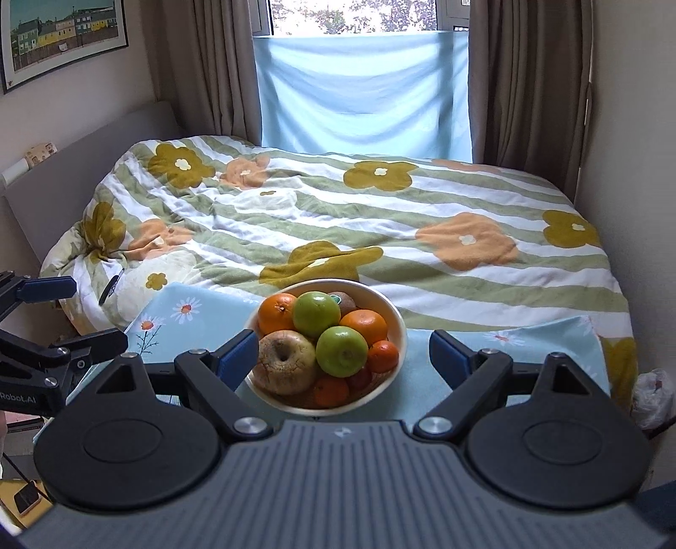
Euclidean the surface at (162, 423)–the surface at (590, 310) - 0.78 meters
Euclidean the surface at (406, 41)–the surface at (351, 28) - 0.28 meters
Euclidean the surface at (371, 230)–the surface at (106, 102) - 1.47 meters
the surface at (590, 310) or the surface at (371, 230) in front - the surface at (590, 310)
the surface at (406, 41) z-depth - 1.19 meters
depth reading for the surface at (106, 102) - 1.10 meters
lens-to-surface at (351, 28) distance - 1.24 meters
the surface at (384, 116) depth (from camera) - 1.45 meters
